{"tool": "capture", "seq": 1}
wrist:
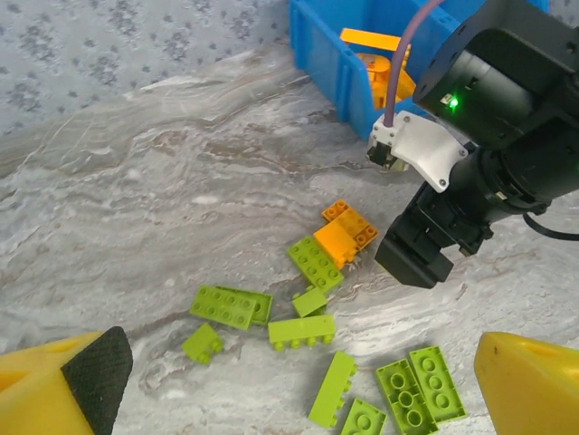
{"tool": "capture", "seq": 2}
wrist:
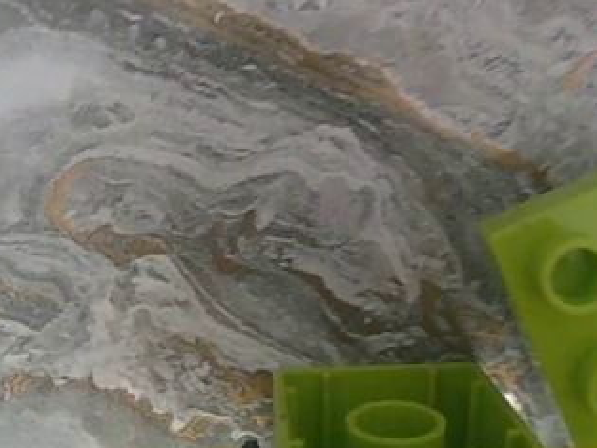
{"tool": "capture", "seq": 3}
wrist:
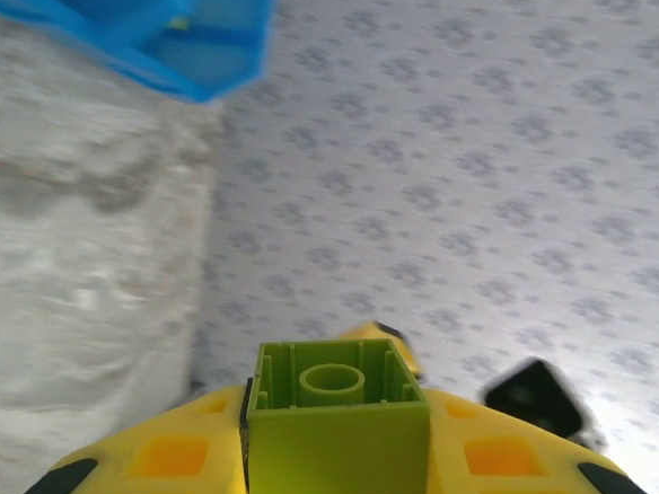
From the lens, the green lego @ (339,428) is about 73 mm away.
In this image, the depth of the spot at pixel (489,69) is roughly 610 mm.
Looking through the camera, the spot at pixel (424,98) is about 631 mm away.
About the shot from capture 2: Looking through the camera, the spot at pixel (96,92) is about 106 mm away.
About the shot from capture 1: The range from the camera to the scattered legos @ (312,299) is 356 mm.
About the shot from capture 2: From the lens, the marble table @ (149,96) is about 106 mm away.
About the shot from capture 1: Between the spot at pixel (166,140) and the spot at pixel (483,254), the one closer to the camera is the spot at pixel (483,254).
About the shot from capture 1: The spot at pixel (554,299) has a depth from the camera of 383 mm.
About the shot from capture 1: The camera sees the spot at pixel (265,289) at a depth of 394 mm.
